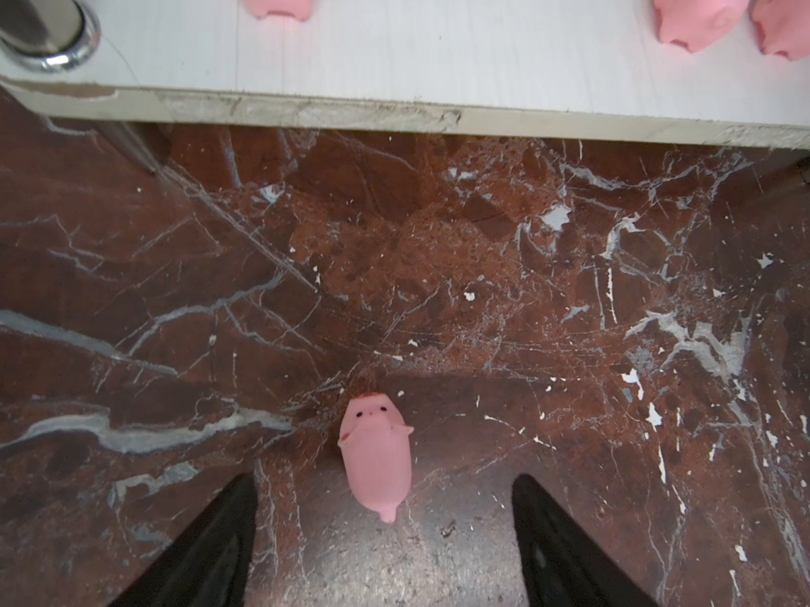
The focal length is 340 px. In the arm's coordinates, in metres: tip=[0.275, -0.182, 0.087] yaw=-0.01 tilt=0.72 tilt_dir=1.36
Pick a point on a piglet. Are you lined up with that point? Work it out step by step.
Piglet: pixel (694, 22)
Where the gripper would land if lowered straight down: (362, 460)
Error right in the picture ≈ 0.139 m
Error up in the picture ≈ 0.177 m
Picture right, in the arm's axes = (cos(yaw), sin(yaw)) = (cos(-0.01), sin(-0.01)) = (1.000, -0.010)
Picture up, in the arm's axes = (-sin(yaw), cos(yaw)) = (0.010, 1.000)
Move = error right × picture right + error up × picture up = 0.139 × (1.000, -0.010) + 0.177 × (0.010, 1.000) = (0.141, 0.176) m
New position = tip + move = (0.275, -0.182) + (0.141, 0.176) = (0.416, -0.006) m
Distance to move = √(0.141² + 0.176²) = 0.226 m
Lined up (within 0.02 m)? 0.226 ≥ 0.02, so no
